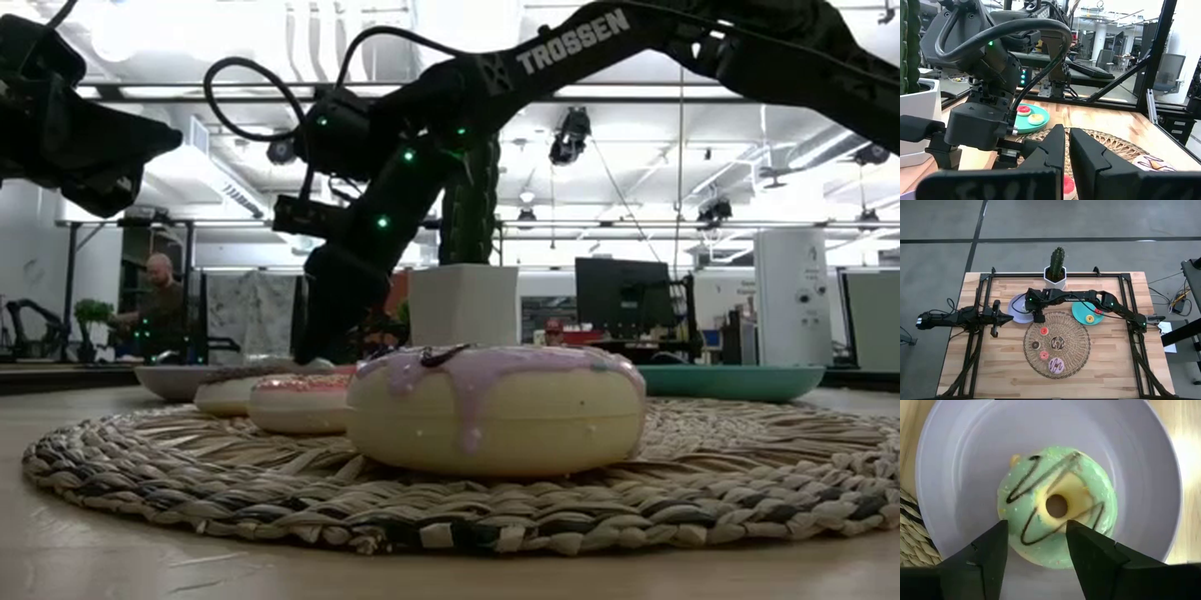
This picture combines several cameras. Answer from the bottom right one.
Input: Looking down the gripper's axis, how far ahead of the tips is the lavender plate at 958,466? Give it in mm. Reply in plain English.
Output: The lavender plate at 958,466 lies ahead of the gripper tips, along the gripper axis, by 35 millimetres.
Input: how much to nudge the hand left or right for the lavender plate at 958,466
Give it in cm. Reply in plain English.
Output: The arm's lateral step to align the jaws with the lavender plate at 958,466 is 5.8 centimetres left.
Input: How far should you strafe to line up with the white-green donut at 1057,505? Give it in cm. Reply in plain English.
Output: The arm's lateral step to align the jaws with the white-green donut at 1057,505 is 1.3 centimetres right.
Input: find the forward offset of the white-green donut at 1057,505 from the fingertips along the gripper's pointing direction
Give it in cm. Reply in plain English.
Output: Along where the gripper points, the separation between its tips and the white-green donut at 1057,505 is 2.3 centimetres.
